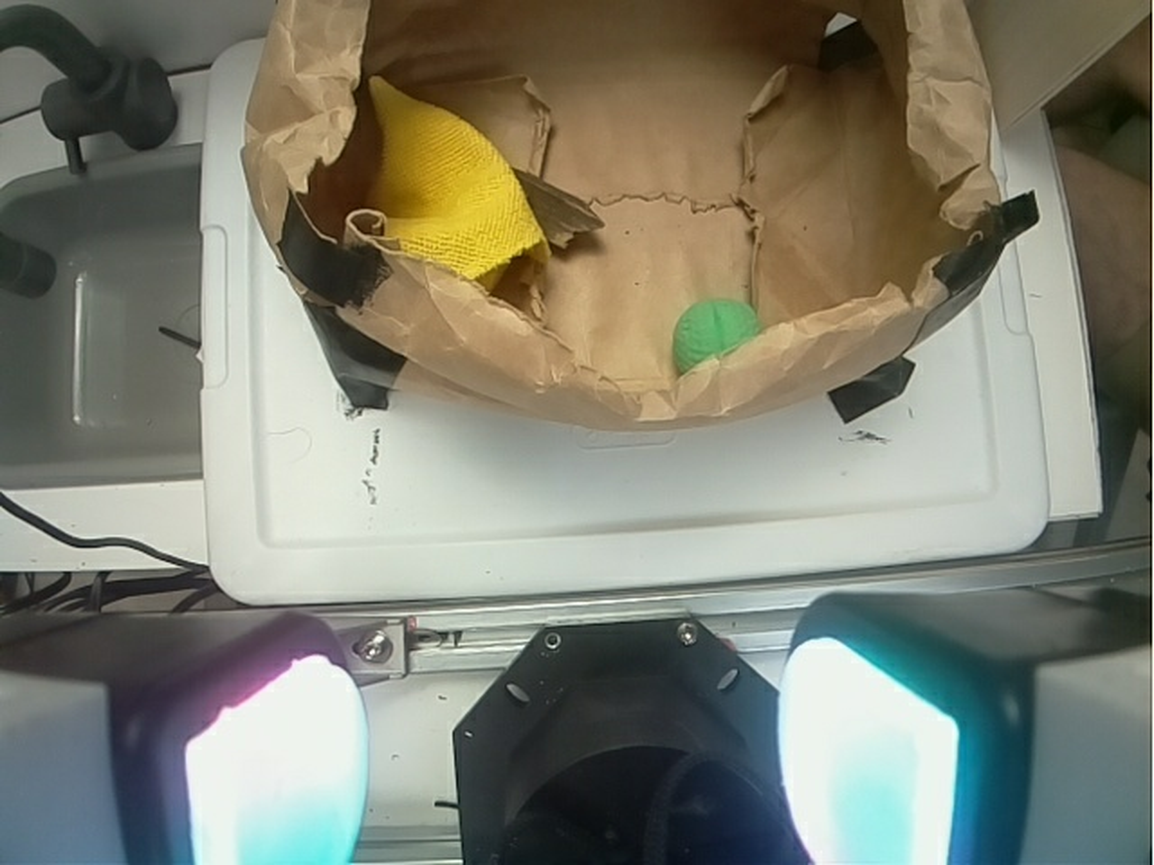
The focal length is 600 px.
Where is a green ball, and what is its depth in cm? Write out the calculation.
Position in the image: (716, 332)
Edges: (673, 348), (752, 308)
Size in the image = √((752 - 673)² + (348 - 308)²) = 89 px
Real size ≈ 3.8 cm
Distance from the camera = focal length · real size / size in the image = 600 · 3.8 / 89 = 25.6 cm
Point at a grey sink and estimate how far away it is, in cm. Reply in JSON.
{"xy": [100, 345], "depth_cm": 37.3}
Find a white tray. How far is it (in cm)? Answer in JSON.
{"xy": [595, 514], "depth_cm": 28.4}
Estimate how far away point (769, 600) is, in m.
0.271
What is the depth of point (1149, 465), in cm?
28.7
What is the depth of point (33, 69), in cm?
30.6
